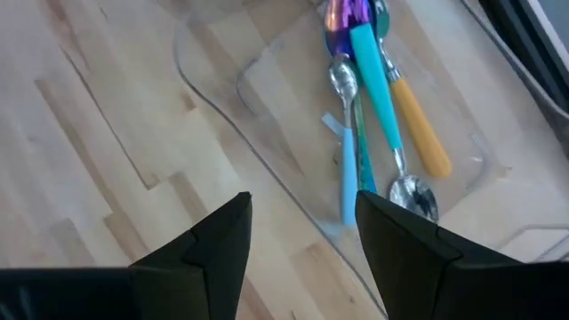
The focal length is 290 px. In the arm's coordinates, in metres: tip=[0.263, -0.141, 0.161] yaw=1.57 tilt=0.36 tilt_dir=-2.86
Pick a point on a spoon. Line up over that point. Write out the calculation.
Spoon: at (340, 71)
Where the gripper would land: (312, 175)
Offset right in the image ~ 0.025 m
Offset up in the image ~ 0.094 m
Image right, in the arm's axes = (cos(yaw), sin(yaw)) = (cos(1.57), sin(1.57)) = (0.001, 1.000)
Image up, in the arm's axes = (-sin(yaw), cos(yaw)) = (-1.000, 0.001)
Move = offset right * image right + offset up * image up = 0.025 * (0.001, 1.000) + 0.094 * (-1.000, 0.001) = (-0.094, 0.025) m
Target = tip + move = (0.263, -0.141) + (-0.094, 0.025) = (0.169, -0.116) m
Distance to move = sqrt((-0.094)**2 + 0.025**2) = 0.097 m
Already lined up (within 0.02 m)? 0.097 >= 0.02, so no
